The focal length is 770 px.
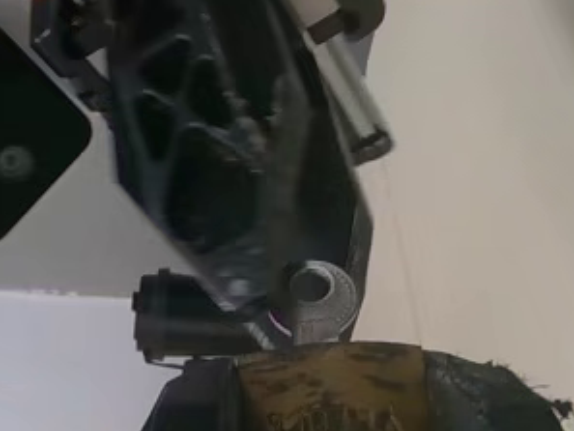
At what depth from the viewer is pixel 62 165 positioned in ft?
0.582

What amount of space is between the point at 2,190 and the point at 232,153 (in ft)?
0.307

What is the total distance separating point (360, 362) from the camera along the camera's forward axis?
0.291 ft

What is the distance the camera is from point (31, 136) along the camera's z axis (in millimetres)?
171

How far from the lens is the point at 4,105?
0.542ft

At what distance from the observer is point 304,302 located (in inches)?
3.95

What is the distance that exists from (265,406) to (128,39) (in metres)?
0.059

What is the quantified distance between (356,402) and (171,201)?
0.113ft

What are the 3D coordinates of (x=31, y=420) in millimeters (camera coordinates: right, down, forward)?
(-260, 208, 749)

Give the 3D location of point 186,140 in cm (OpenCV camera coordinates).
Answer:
(-1.3, -1.0, 10.0)

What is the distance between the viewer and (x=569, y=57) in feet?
0.972

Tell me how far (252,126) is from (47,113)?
0.286 ft

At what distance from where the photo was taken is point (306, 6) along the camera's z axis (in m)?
0.131

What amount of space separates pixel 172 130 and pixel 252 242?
1.9 centimetres

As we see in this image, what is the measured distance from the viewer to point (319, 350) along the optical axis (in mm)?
90

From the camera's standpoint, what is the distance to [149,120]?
0.104 metres

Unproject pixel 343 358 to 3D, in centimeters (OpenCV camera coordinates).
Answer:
(0.7, 1.7, 8.9)

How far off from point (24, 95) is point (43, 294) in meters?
0.707
